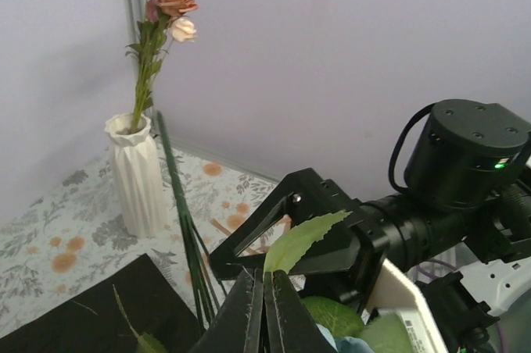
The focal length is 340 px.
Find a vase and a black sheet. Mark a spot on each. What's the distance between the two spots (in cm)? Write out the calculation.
Vase: at (133, 147), depth ≈ 52.7 cm
Black sheet: at (69, 331), depth ≈ 51.2 cm
Gap in the image plane ≈ 29.7 cm
Depth gap = 52.7 − 51.2 = 1.5 cm
Distance = √(gap in the image plane² + depth gap²) = √(29.7² + 1.5²) = 29.7 cm
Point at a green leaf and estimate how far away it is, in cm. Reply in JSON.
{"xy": [292, 245], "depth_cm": 10.9}
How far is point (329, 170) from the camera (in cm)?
82.5
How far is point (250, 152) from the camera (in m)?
0.886
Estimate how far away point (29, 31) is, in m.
0.568
